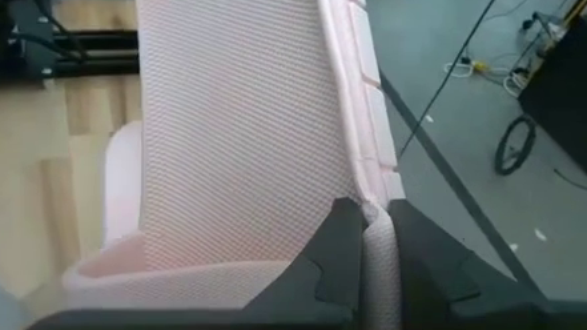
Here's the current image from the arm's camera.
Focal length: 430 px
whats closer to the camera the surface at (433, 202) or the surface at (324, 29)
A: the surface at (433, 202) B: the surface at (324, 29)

B

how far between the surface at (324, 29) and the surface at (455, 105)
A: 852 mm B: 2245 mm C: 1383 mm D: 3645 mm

B

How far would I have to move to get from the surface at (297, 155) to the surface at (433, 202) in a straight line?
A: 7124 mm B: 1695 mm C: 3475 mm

B

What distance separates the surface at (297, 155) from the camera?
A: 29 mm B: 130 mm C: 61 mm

B

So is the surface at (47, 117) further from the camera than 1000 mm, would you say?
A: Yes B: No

B

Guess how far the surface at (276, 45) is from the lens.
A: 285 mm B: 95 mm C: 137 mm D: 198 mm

C

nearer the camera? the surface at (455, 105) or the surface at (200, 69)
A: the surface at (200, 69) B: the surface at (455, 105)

A

